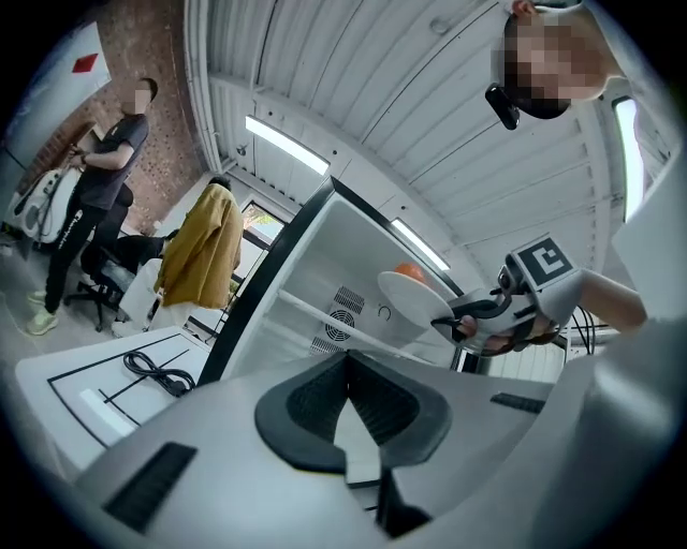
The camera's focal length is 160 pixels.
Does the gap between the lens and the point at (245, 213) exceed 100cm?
yes
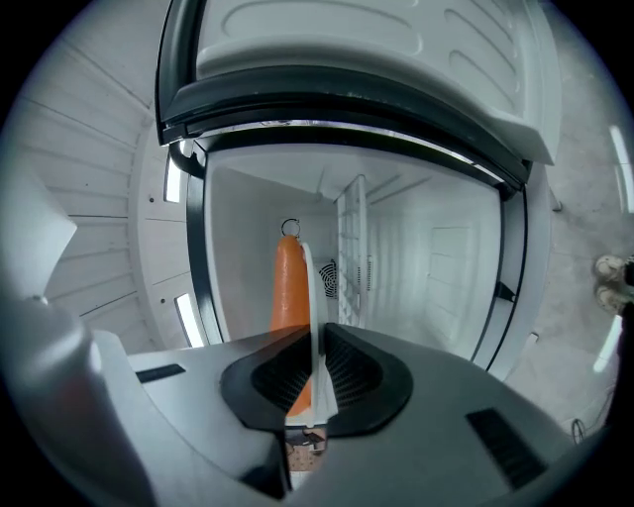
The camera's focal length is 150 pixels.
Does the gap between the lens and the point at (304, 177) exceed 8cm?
yes
